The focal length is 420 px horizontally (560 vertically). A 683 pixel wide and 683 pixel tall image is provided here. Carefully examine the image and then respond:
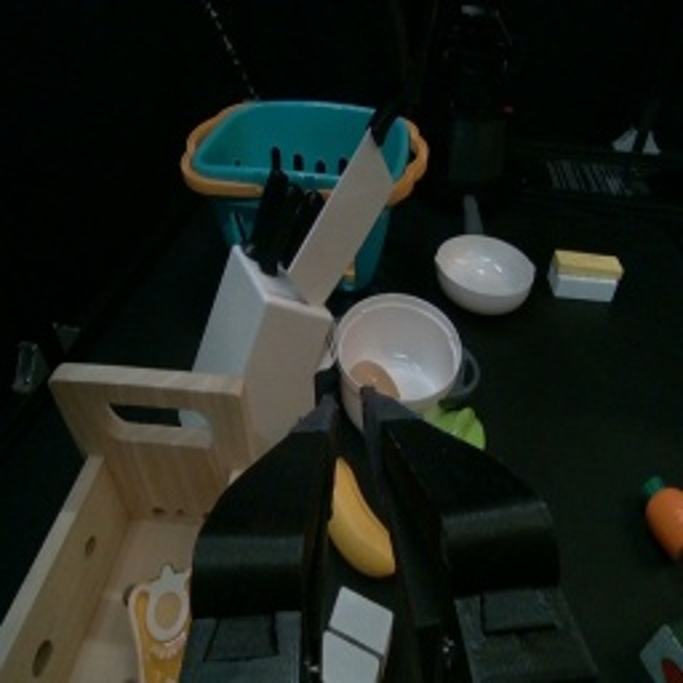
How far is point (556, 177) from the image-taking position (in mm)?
720

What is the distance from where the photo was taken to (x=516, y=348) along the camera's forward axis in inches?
18.22

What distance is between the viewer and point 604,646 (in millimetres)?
283

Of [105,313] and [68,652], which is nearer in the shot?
[68,652]

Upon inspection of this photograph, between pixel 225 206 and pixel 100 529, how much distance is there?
277mm

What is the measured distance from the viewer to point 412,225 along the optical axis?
0.620m

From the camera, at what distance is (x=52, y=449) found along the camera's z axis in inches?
14.89

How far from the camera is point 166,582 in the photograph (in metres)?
0.264

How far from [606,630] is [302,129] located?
0.523 meters

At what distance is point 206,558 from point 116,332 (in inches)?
18.74

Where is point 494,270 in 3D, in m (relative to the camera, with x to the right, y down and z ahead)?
(0.193, -0.071, 0.531)

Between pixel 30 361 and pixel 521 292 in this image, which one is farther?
pixel 521 292

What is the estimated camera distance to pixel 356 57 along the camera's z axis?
793mm

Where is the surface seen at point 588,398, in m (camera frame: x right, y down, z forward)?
(0.247, 0.041, 0.418)

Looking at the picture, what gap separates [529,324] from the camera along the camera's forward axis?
48.6 centimetres

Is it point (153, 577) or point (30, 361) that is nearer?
point (153, 577)

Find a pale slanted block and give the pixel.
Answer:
[289,289]

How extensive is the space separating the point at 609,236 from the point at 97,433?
665 mm
